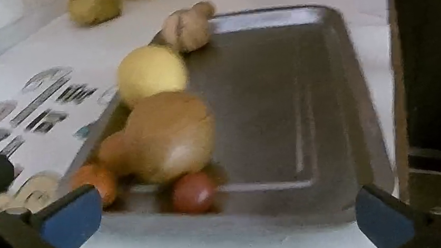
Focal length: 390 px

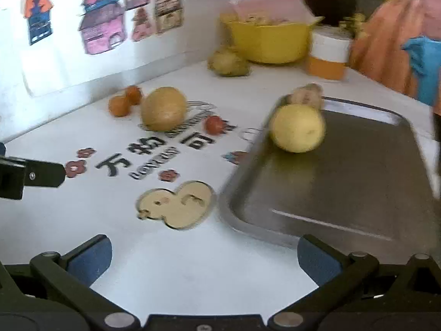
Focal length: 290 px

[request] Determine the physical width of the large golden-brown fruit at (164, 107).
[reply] 59 mm.
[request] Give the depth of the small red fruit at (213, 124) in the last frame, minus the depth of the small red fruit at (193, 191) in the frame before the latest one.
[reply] 132 mm.
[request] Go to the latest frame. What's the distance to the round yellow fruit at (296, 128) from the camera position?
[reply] 278 mm.
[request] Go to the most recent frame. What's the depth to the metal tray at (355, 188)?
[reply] 264 mm.
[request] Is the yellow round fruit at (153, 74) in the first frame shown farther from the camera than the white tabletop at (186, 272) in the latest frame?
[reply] Yes.
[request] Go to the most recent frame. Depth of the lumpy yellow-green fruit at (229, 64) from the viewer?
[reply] 493 mm.
